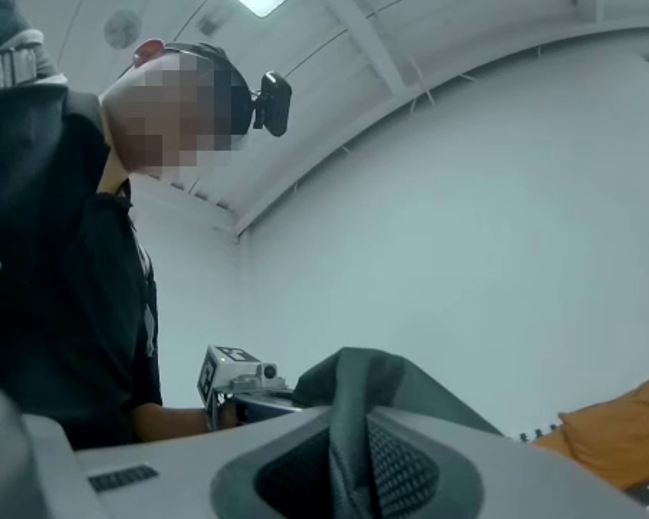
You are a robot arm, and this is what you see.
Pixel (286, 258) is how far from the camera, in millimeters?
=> 1670 mm
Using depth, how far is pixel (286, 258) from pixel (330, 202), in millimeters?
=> 529 mm
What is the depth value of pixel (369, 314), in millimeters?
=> 1085 mm
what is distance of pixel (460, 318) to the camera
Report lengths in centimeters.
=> 79.9 cm
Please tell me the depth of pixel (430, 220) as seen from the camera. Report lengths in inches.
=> 41.1 in
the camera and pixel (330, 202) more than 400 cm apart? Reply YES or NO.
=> NO
